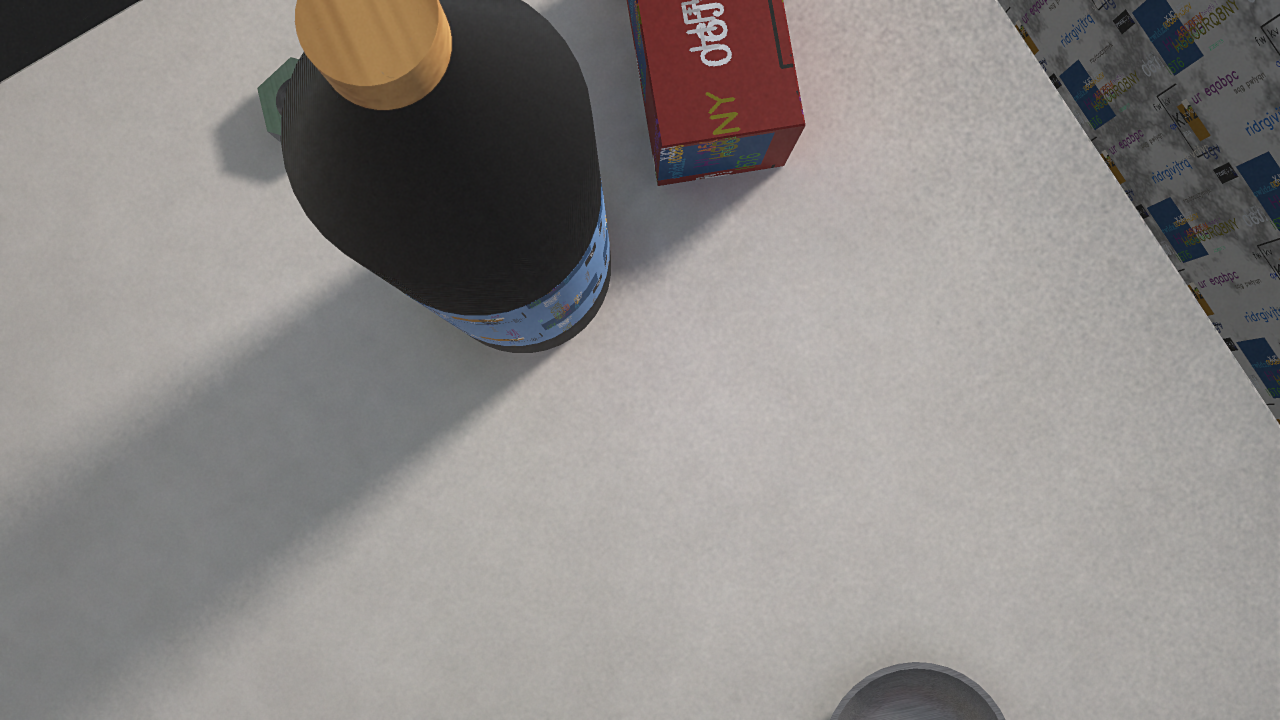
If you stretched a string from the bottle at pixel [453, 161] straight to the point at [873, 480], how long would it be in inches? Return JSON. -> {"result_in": 12.9}
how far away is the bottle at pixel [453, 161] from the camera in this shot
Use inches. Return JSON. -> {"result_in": 10.2}
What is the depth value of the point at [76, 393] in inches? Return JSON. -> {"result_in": 20.7}
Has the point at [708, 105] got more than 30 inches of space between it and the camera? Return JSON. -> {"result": false}
